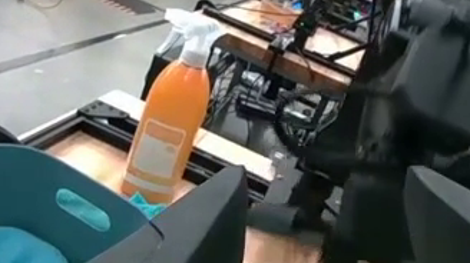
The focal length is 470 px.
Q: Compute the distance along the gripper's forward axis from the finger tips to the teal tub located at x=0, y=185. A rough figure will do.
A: 27 cm
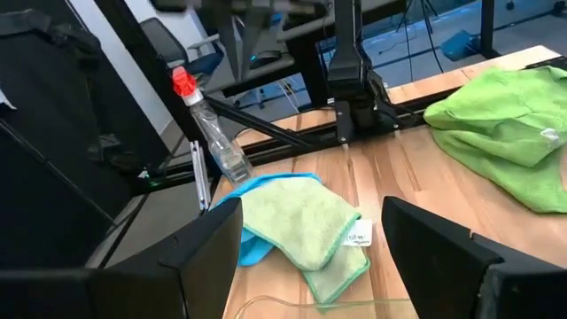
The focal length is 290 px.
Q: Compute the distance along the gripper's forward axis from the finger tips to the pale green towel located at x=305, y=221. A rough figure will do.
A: 27 cm
